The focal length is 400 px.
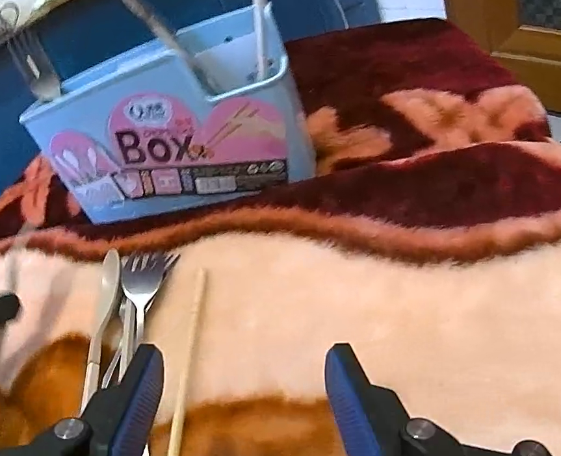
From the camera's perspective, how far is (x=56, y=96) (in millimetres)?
272

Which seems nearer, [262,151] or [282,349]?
[282,349]

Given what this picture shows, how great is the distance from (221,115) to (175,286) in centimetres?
10.3

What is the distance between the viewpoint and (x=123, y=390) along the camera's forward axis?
0.289 ft

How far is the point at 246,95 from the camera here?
0.719 ft

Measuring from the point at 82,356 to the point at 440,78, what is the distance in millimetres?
339

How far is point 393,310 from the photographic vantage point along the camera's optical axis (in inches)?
6.56

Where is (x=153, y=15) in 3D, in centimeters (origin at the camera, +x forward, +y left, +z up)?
(23.1, 8.1, 14.4)

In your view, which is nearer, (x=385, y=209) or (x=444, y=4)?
(x=385, y=209)

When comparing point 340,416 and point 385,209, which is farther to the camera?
point 385,209

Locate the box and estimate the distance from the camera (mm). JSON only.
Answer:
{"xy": [169, 139], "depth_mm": 238}

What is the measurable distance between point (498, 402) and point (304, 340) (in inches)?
3.42

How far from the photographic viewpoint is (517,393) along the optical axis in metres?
0.121

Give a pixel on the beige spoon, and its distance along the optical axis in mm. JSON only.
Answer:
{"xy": [104, 308], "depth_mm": 206}

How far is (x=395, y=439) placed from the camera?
7.5cm

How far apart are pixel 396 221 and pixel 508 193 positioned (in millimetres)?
68

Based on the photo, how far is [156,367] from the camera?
0.353 feet

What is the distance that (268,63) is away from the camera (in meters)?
0.256

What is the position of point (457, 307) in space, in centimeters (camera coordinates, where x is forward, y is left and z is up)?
(15.7, -7.7, -3.3)
